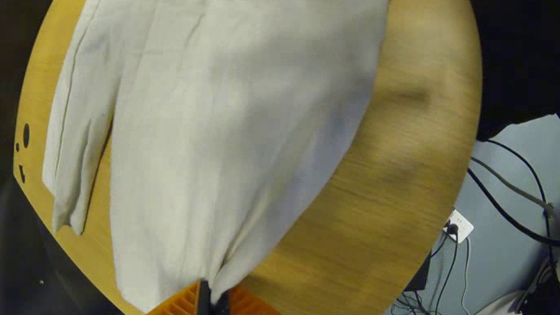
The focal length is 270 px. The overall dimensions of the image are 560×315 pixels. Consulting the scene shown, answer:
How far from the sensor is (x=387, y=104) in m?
0.123

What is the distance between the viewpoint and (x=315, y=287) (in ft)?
0.454

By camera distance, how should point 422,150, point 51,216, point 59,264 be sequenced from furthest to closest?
point 59,264
point 51,216
point 422,150

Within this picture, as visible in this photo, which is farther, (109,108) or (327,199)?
(109,108)

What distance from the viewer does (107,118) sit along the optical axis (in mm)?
190

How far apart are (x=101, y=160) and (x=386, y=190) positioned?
24.0cm

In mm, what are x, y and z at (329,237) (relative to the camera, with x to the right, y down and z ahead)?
(29, 49, 136)

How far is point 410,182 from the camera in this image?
121 millimetres

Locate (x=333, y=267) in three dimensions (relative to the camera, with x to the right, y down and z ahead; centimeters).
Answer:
(3.4, 6.9, 13.5)

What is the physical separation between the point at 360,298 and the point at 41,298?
2.209 ft

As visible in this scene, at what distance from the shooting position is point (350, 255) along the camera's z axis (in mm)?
132

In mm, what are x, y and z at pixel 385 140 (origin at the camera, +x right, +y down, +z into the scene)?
(54, -10, 125)

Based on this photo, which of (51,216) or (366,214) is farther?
(51,216)

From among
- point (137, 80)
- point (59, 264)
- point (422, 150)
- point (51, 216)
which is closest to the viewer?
point (422, 150)

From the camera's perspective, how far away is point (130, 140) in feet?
0.563

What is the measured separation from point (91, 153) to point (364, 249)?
244 mm

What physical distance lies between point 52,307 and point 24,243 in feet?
0.631

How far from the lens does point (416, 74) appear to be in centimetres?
11.6

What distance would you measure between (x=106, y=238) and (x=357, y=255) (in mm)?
238

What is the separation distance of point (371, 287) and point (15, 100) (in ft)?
2.359

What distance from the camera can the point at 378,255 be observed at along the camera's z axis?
4.98 inches

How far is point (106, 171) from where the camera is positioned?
0.671ft

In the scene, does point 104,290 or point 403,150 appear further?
point 104,290
